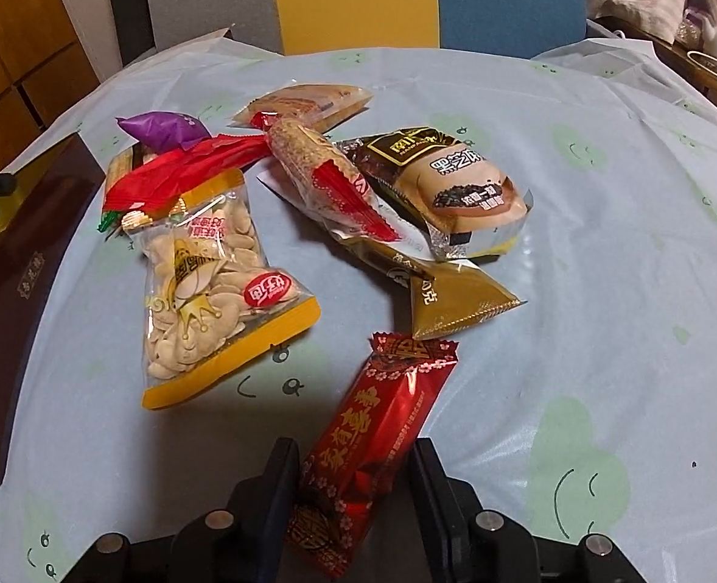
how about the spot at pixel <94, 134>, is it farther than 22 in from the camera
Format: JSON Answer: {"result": false}
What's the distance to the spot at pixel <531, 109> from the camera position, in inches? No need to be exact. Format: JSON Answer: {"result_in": 10}
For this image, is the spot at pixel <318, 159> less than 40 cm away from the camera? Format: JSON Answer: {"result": true}
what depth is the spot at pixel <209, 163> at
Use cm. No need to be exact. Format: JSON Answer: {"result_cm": 19}
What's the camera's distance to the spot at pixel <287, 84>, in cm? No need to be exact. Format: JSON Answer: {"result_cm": 31}
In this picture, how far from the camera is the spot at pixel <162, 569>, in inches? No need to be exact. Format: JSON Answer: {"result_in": 2}
